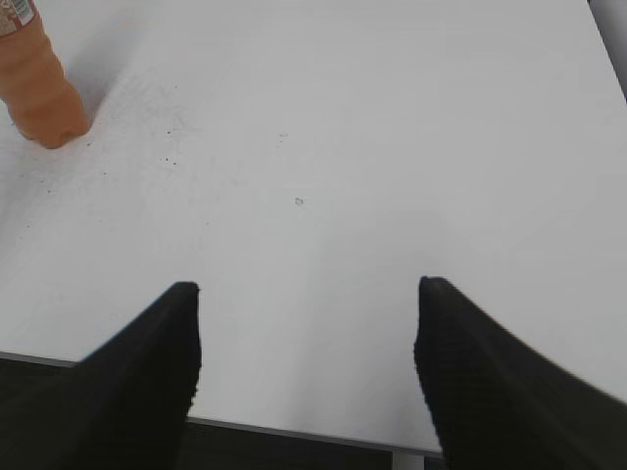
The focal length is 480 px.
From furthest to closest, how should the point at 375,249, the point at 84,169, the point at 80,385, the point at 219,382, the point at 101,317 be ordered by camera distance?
1. the point at 84,169
2. the point at 375,249
3. the point at 101,317
4. the point at 219,382
5. the point at 80,385

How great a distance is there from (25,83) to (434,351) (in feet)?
1.376

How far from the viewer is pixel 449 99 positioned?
1.641 feet

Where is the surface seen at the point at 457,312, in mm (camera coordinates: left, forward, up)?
(-29, 98, -19)

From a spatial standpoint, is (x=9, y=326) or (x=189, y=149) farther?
(x=189, y=149)

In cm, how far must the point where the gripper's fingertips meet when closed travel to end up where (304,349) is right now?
22.8

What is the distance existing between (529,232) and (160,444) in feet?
1.226

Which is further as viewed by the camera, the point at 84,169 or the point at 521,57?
the point at 521,57

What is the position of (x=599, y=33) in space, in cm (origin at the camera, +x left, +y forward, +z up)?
(-33.5, 57.3, 21.7)

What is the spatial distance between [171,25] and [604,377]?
556 millimetres

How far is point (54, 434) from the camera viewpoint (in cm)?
6.2

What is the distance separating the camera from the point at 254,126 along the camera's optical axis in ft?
1.549

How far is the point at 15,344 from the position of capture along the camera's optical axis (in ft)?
1.113

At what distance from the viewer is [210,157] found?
1.469 ft

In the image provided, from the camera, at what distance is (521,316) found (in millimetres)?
357

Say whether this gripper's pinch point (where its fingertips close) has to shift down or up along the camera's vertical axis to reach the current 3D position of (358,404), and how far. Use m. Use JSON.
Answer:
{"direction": "down", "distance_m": 0.098}

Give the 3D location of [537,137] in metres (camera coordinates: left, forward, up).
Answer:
(-0.214, 0.467, 0.077)

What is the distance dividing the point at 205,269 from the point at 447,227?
201mm

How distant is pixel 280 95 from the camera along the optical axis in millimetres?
500

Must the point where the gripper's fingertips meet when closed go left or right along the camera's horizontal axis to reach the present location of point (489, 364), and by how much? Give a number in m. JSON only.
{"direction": "right", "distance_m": 0.030}

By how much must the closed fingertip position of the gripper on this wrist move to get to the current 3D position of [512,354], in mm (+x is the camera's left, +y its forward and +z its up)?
(-35, -37, 2)

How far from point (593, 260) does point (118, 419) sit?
0.402m

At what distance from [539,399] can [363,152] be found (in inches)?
15.49

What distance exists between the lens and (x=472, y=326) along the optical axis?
0.093 m

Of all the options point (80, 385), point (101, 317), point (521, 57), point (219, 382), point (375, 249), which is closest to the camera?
point (80, 385)

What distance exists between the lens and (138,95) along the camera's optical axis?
1.640 feet

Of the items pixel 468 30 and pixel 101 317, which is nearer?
pixel 101 317
